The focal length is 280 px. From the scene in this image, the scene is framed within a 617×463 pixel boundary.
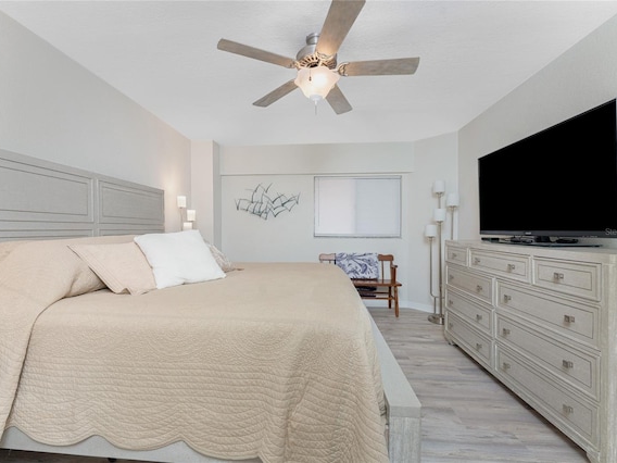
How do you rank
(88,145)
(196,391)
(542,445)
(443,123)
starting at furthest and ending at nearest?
1. (443,123)
2. (88,145)
3. (542,445)
4. (196,391)

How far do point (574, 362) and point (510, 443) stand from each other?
1.69 ft

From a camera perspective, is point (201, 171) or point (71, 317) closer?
point (71, 317)

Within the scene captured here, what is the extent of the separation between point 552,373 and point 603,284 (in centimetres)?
59

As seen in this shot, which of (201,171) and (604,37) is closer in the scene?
(604,37)

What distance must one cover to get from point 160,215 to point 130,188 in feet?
1.65

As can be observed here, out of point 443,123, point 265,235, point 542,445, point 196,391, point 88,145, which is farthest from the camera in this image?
point 265,235

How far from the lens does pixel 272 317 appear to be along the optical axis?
3.37ft

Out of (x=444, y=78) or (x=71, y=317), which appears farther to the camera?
(x=444, y=78)

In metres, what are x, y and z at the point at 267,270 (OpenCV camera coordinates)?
(-0.35, 0.33, 2.34)

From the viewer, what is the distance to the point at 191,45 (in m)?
1.84

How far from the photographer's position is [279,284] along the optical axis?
1661 mm

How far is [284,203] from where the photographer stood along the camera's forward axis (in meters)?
4.12

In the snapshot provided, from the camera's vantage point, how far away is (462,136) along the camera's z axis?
137 inches

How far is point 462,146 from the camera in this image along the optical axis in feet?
11.4

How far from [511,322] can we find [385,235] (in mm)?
2273

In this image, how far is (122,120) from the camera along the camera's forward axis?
2421 millimetres

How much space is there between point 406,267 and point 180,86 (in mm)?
3497

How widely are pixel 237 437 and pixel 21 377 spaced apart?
2.83 feet

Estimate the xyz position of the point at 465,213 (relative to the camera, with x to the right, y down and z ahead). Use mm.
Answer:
(1864, -215, 3394)

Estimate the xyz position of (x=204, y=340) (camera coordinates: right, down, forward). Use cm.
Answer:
(-38, 40, 99)

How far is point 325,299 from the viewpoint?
128 cm

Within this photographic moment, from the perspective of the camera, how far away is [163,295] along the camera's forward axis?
1.32 metres
